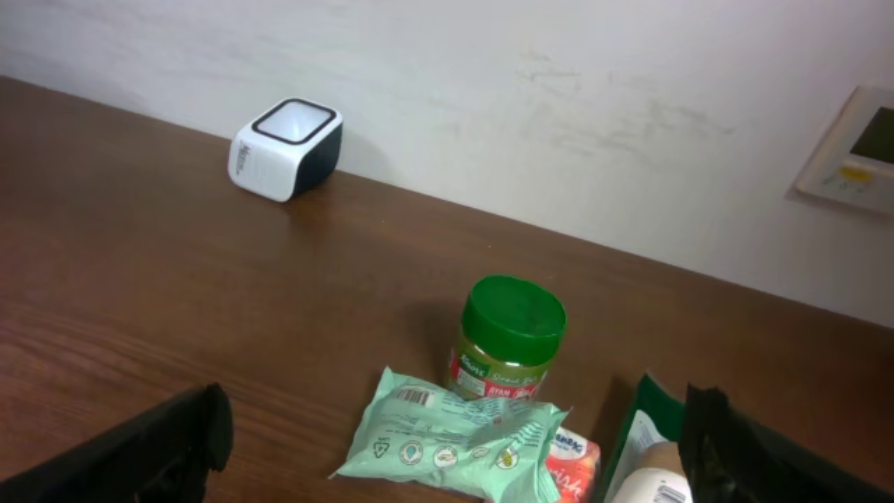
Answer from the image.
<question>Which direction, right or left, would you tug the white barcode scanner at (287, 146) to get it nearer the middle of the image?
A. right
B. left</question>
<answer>A. right</answer>
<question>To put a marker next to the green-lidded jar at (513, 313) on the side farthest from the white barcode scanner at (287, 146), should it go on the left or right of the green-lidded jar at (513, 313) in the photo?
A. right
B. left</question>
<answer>A. right</answer>
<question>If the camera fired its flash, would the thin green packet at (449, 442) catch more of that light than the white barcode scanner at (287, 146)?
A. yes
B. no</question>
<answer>A. yes</answer>
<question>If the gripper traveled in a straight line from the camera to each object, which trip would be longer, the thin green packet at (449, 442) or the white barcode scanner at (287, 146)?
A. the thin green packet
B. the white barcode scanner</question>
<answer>B. the white barcode scanner</answer>
